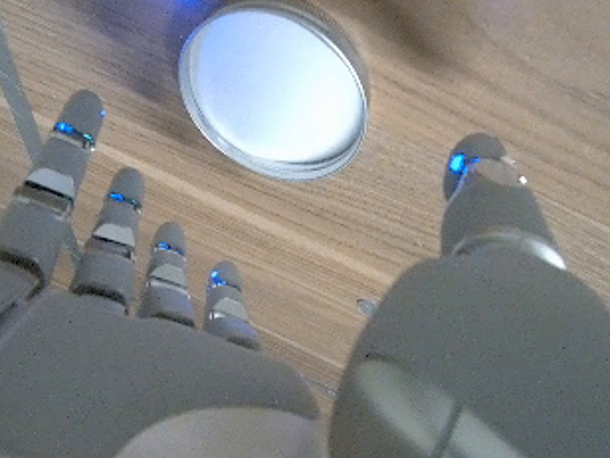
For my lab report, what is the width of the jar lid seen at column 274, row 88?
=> 8.0 centimetres
